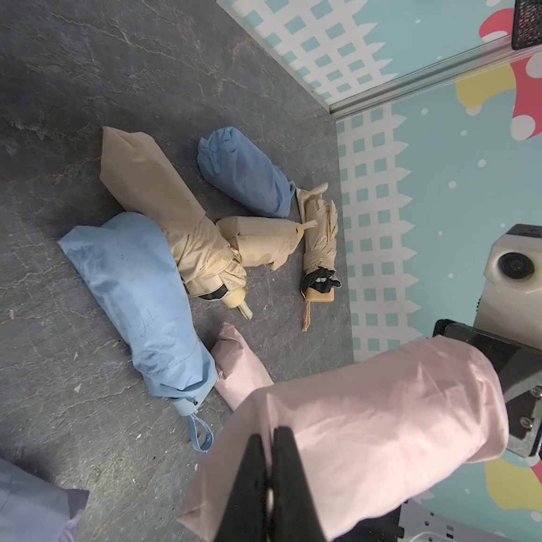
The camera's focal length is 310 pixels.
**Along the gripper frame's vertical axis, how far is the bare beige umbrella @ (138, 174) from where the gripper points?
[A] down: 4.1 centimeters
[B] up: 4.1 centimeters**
[B] up: 4.1 centimeters

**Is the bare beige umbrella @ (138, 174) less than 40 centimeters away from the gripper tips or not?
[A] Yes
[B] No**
[A] Yes

